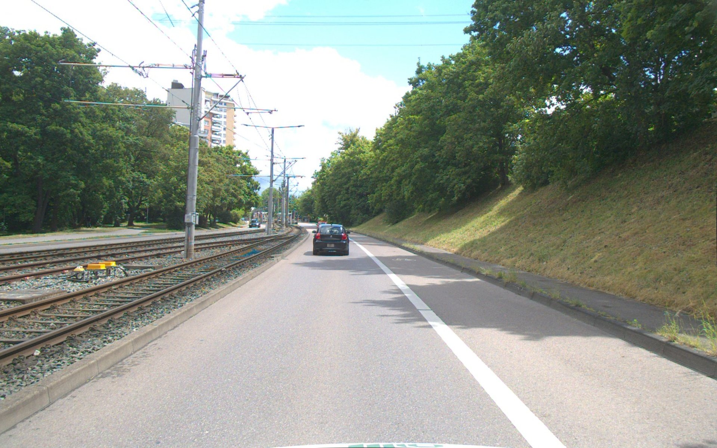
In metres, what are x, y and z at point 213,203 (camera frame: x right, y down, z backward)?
(-19.88, -2.16, -79.67)

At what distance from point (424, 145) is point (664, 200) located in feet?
126

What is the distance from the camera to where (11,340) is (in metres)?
8.11

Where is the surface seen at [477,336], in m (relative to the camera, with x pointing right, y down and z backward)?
(1.55, 1.52, -8.27)

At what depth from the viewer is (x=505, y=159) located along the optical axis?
43.1m

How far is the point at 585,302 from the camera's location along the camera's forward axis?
10.2 m

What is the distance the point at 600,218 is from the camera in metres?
18.9

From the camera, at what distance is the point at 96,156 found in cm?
6067

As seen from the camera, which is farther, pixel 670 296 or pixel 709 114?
pixel 709 114

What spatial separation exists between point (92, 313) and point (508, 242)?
648 inches

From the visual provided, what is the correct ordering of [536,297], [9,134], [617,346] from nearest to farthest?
[617,346] < [536,297] < [9,134]

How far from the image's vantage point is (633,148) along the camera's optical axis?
2628 centimetres

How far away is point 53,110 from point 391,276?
147ft

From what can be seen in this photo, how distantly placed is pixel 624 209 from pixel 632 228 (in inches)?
119

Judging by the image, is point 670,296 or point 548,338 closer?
point 548,338

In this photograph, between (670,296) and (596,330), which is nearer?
(596,330)

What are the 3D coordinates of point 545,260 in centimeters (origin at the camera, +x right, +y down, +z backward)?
(527, 110, -1752)

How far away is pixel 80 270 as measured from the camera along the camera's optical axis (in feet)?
56.5

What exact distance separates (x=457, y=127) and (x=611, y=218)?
26.6 metres

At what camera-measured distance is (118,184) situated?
5688 cm

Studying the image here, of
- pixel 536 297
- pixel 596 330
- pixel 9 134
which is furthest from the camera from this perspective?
pixel 9 134

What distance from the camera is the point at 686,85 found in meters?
16.1

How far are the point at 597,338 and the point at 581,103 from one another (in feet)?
76.2
